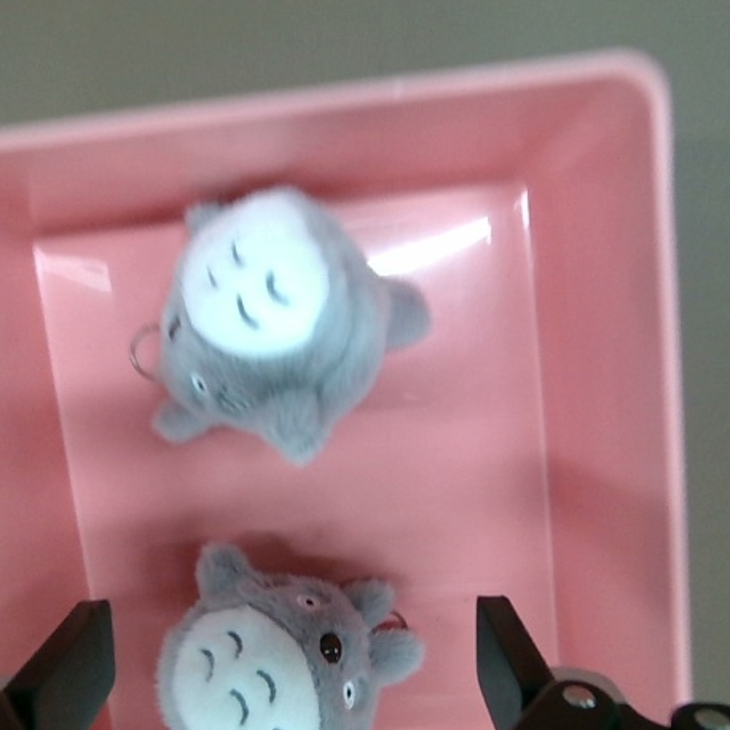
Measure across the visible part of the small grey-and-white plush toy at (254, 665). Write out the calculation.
Real size ≈ 9.1 cm
Edges: (165, 644), (379, 694)
Size in the image = √((379 − 165)² + (694 − 644)²) = 220 px
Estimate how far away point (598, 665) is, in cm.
24.6
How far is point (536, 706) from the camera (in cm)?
10.3
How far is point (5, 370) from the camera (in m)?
0.247
